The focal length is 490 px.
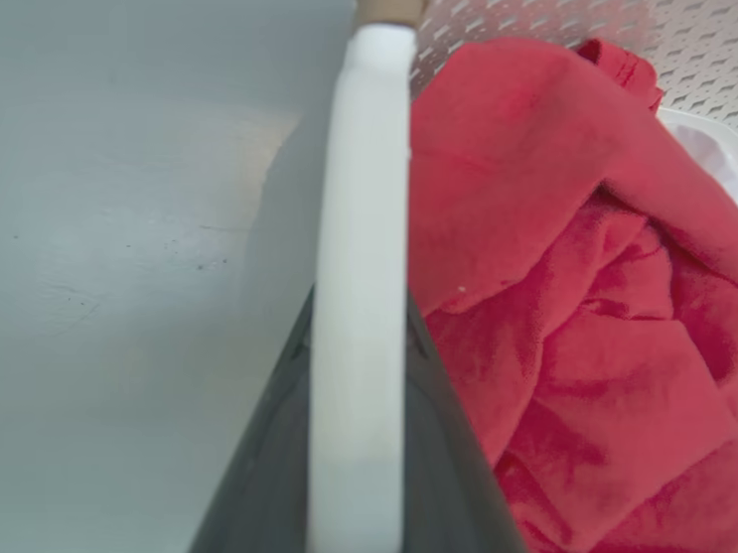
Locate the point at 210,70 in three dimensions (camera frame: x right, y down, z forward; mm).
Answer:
(-71, -92, 212)

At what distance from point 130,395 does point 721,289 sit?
228mm

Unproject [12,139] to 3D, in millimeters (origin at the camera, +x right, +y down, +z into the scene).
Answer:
(-149, -57, 194)

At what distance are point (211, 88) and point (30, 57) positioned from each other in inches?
2.94

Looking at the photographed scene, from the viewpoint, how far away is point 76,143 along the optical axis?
0.659 feet

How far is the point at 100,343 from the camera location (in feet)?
0.678

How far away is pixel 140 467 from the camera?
214mm

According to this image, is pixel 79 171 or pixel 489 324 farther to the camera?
pixel 79 171

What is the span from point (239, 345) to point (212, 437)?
0.044 m

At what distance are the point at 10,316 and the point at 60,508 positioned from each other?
0.088 m

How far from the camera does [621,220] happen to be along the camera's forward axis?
0.115 metres

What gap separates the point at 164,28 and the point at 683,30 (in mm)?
209

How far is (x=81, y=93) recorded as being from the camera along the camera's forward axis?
0.200 metres

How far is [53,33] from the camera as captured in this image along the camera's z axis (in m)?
0.195

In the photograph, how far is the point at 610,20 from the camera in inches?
6.47

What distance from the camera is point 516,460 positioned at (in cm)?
11.9

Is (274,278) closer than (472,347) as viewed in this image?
No

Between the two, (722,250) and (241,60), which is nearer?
(722,250)

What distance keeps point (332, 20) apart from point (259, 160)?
0.242ft

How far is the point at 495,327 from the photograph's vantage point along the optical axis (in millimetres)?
111

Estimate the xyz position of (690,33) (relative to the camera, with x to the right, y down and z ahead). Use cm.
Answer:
(12.0, -9.0, 17.6)
